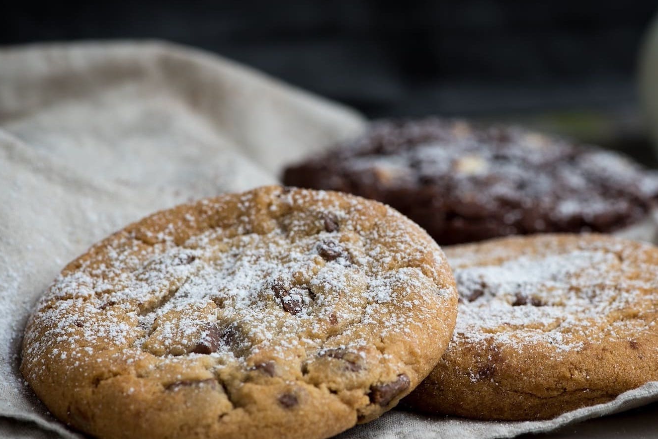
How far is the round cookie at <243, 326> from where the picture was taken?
28.3 centimetres

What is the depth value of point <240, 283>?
29.7 centimetres

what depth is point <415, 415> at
29.5 centimetres

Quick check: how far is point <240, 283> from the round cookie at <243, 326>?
1.6 centimetres

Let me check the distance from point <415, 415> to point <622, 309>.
5.3 centimetres

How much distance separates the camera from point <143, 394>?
26.9 centimetres

